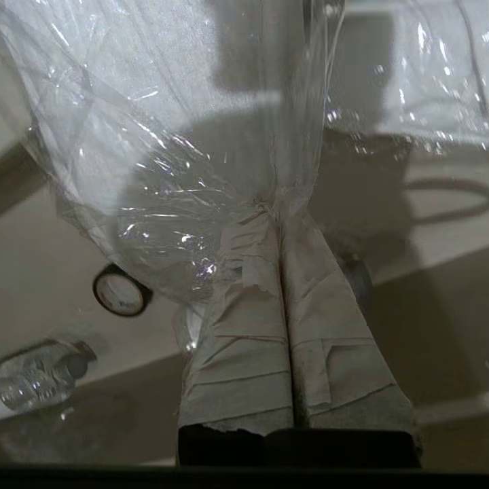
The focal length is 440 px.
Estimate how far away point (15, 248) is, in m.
0.495
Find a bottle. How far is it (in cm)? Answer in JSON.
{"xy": [29, 382], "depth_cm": 53.3}
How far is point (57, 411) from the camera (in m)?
0.609
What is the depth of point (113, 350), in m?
0.542
